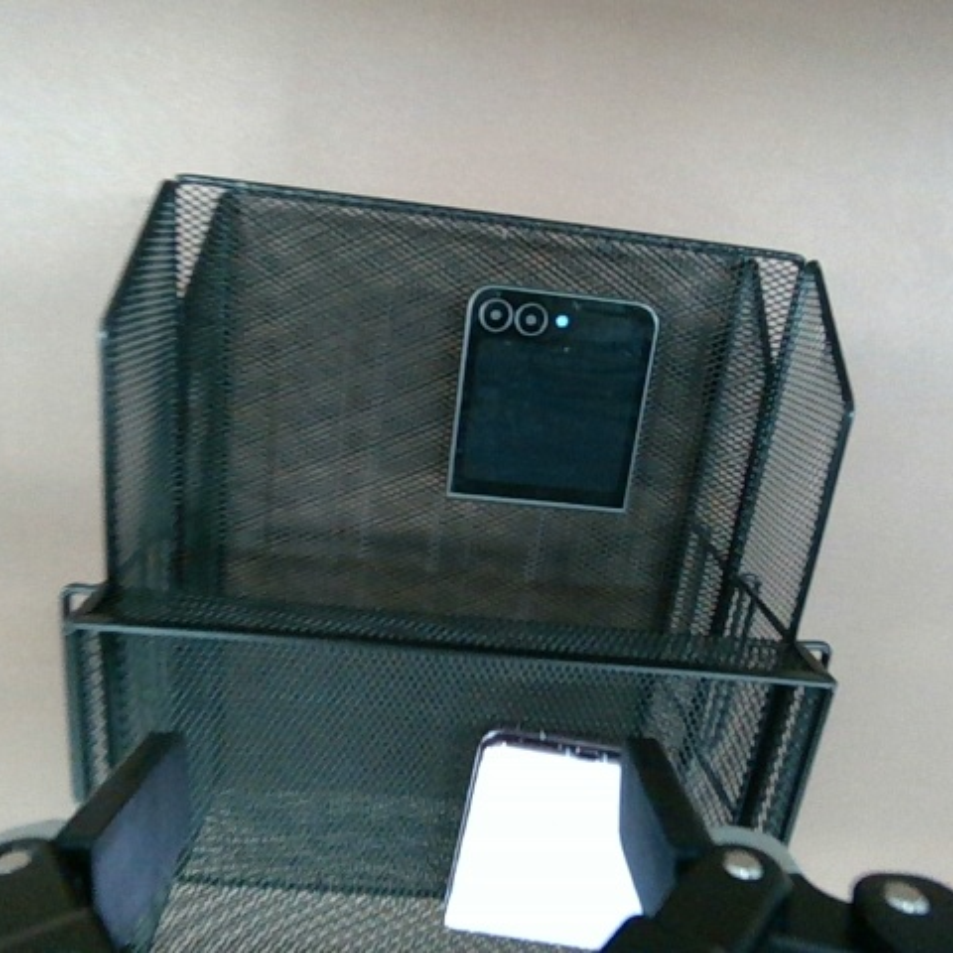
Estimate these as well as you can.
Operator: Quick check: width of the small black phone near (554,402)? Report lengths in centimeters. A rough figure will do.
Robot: about 7 cm
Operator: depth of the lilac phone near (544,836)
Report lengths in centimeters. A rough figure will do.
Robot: about 28 cm
